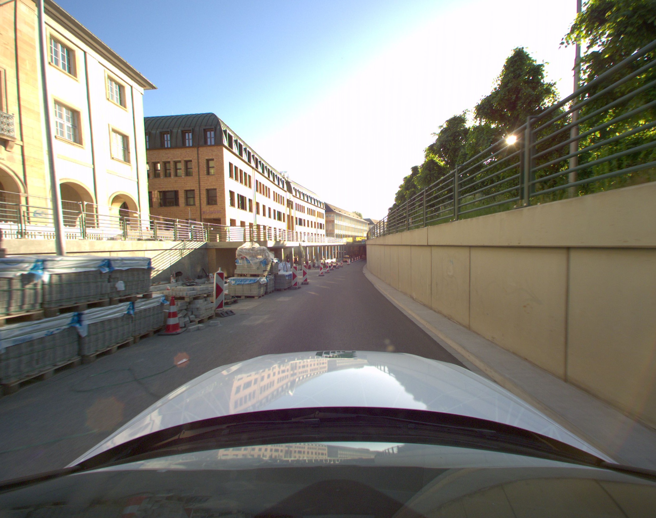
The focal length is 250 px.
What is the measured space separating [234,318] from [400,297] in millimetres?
5608

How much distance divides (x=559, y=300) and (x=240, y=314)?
670 centimetres

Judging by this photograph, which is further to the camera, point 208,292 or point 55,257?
point 208,292

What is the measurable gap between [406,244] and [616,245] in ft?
22.6

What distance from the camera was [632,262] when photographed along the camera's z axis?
2091 mm

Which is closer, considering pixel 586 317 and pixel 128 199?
pixel 586 317

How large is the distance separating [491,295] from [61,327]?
6.39 metres

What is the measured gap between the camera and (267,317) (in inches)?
259

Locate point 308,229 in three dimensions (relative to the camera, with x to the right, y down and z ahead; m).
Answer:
(-7.39, -8.39, 74.29)

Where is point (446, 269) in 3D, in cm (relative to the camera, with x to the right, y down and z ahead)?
(265, 28, 571)

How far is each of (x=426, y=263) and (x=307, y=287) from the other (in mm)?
7621

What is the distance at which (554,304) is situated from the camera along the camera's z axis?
2.85 metres

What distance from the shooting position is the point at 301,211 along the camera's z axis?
69.5 m

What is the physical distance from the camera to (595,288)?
7.82 ft

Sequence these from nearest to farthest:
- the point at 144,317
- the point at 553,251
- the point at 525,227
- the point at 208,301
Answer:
the point at 553,251
the point at 525,227
the point at 144,317
the point at 208,301

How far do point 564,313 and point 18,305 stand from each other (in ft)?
21.2

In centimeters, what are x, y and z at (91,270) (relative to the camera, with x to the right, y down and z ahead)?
(-376, 20, 384)

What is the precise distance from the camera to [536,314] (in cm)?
311

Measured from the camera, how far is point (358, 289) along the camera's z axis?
1205 centimetres

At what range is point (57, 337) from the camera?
11.0ft

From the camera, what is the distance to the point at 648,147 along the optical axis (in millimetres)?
2018

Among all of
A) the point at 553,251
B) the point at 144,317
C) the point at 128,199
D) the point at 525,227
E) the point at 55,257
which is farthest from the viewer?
the point at 128,199

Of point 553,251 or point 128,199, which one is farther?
point 128,199
